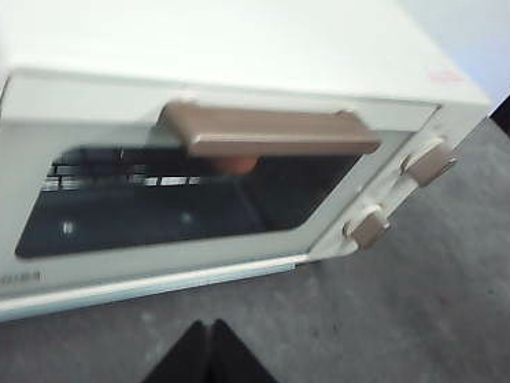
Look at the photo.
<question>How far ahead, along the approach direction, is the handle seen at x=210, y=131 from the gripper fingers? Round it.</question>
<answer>Moving straight along its axis, the tool tip reaches the level of the handle seen at x=210, y=131 after 17 cm.</answer>
